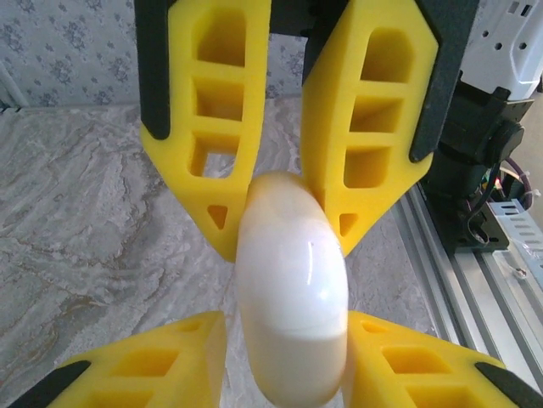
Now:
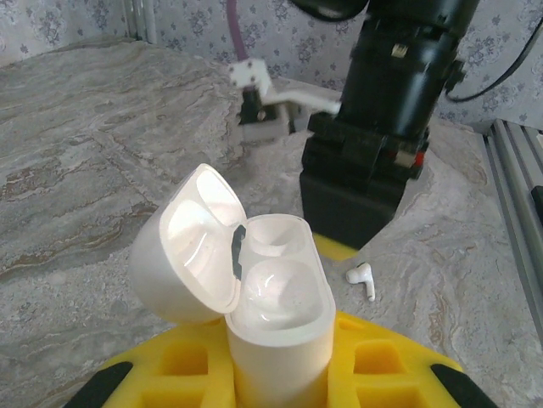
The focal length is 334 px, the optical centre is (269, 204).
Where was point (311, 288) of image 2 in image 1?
moved
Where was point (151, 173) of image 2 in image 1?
[67, 264]
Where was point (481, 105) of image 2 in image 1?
hidden
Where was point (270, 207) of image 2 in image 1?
[184, 254]
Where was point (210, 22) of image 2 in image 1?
[74, 68]
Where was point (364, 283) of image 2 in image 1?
hidden
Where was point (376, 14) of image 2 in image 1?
moved
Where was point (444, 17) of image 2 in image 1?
moved
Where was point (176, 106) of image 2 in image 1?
[69, 179]
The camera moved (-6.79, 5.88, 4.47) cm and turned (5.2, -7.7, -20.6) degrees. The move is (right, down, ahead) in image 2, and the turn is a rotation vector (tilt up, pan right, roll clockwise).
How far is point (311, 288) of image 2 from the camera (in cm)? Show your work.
In image 1: it moved, so can't triangulate
Depth by eye: about 6.5 cm
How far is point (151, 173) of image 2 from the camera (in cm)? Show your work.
In image 1: (67, 264)
Lens distortion: small
With the camera's turn undone = (67, 264) rotated by (-5.2, 7.7, 20.6) degrees = (109, 226)
Parallax in y = 226 - 173 = 53 px
Pixels from centre = 226 - 204 = 22 px
Depth = (focal length * move down - pixels from centre * move ahead) / parallax = (334 * 5.88 - 22 * 4.47) / 53 = (1963.92 - 98.34) / 53 = 1865.58 / 53 = 35.2 cm
